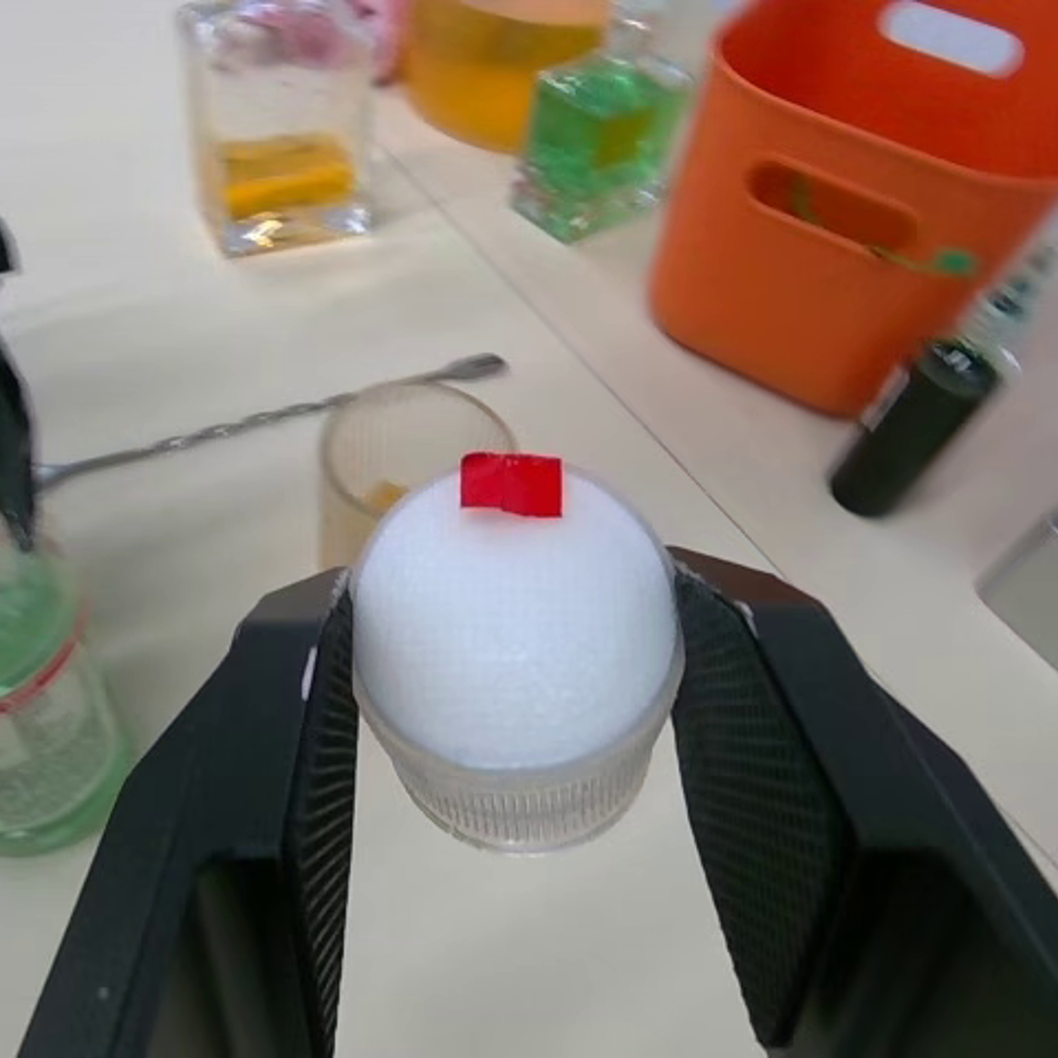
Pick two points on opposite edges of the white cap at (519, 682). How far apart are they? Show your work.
Real span ≈ 4.5 cm
Edge pixels: (514, 456), (523, 850)
Apparent span = √((523 − 514)² + (850 − 456)²) = 394 px
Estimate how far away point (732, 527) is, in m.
0.41
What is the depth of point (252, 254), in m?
0.50
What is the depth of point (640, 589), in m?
0.09
